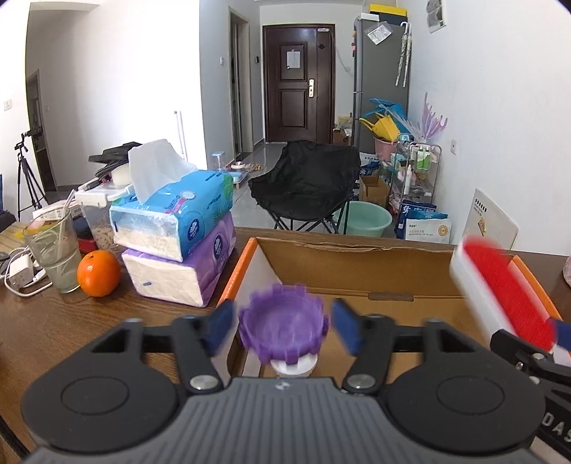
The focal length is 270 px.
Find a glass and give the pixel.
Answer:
(52, 250)

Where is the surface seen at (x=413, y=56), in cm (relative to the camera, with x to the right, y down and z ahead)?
(124.3, -171.0, 197.5)

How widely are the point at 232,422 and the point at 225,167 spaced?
2999 millimetres

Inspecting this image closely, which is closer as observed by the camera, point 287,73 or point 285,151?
point 285,151

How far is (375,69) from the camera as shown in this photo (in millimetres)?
2243

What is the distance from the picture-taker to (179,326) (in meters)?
0.089

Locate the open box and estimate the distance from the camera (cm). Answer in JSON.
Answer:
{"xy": [357, 271], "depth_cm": 28.9}

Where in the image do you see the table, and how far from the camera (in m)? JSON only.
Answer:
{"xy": [70, 322], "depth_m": 0.248}

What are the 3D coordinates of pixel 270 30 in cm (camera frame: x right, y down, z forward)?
(-24.6, -333.9, 351.9)

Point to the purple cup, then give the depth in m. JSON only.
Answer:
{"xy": [283, 331], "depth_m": 0.138}

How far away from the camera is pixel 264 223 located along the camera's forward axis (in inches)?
80.63

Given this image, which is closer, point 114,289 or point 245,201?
point 114,289

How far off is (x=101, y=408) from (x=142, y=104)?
2995 millimetres

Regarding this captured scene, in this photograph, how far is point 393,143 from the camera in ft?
6.887

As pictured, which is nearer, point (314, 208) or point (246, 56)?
point (314, 208)

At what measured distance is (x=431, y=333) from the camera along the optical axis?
0.080 meters

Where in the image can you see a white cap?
(294, 368)

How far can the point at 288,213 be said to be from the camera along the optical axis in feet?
4.370

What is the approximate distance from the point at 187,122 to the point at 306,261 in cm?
252.1

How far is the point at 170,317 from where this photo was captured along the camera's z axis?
27.6 centimetres

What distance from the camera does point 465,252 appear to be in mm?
179

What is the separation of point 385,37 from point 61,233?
2.929m
